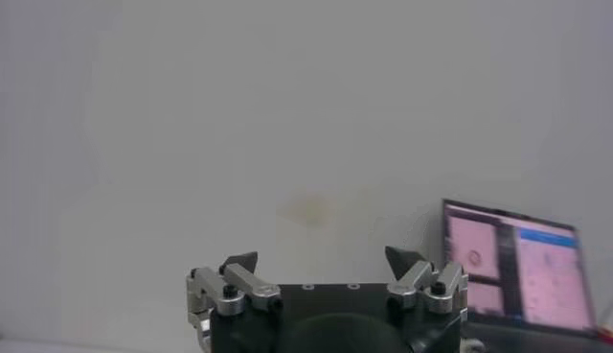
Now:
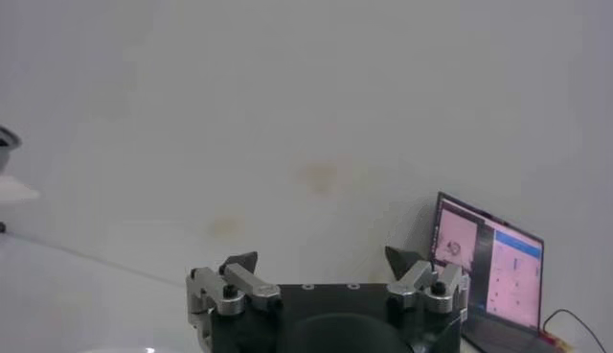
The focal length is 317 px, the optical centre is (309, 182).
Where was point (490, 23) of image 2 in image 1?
[454, 15]
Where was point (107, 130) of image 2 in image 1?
[83, 210]
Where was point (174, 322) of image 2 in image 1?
out of view
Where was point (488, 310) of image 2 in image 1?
[529, 319]
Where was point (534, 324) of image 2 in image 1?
[588, 325]
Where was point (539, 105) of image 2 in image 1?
[530, 85]
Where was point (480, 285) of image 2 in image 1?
[512, 292]
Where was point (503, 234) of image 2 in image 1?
[525, 230]
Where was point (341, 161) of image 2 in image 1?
[329, 190]
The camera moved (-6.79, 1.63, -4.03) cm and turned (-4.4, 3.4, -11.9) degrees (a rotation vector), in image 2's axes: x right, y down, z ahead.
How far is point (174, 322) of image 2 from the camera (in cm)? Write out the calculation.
In image 1: out of view, so can't triangulate
Estimated depth: about 51.4 cm
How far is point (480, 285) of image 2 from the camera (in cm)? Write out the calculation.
In image 1: (512, 292)
Lens distortion: small
Corrected for the turn = (512, 292) rotated by (4.4, -3.4, 11.9) degrees = (459, 297)
Parallax in x = 459 - 480 = -21 px
Pixels from centre = 459 - 309 = 150 px
Depth = (focal length * move right - pixels from centre * move ahead) / parallax = (317 * (-6.79) - 150 * (-4.03)) / (-21) = (-2152.43 - (-604.5)) / (-21) = -1547.93 / (-21) = 73.7 cm
